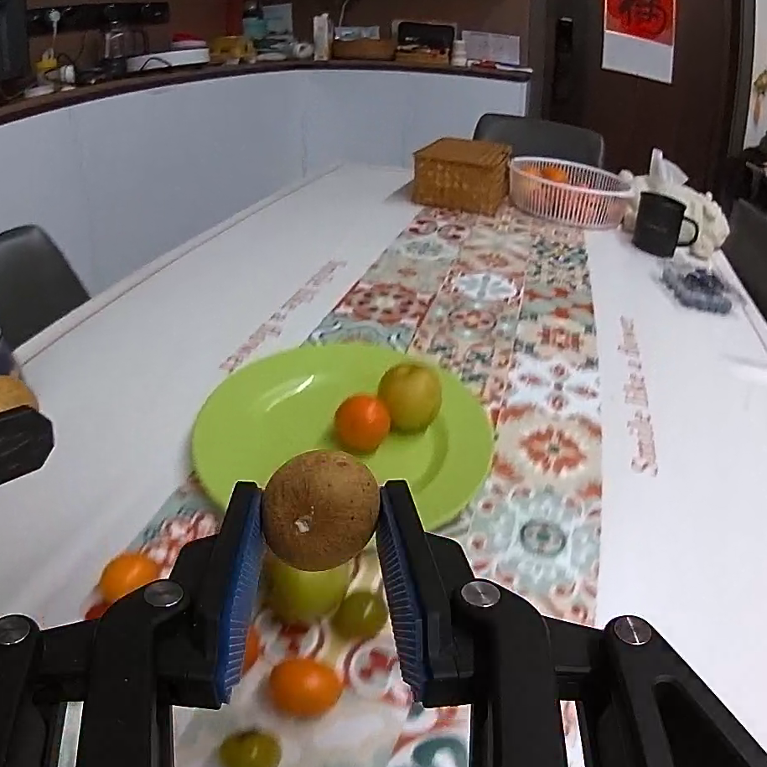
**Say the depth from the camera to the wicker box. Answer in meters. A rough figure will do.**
0.84m.

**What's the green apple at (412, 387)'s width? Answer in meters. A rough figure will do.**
0.05m.

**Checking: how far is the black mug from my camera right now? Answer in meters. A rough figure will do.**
0.70m.

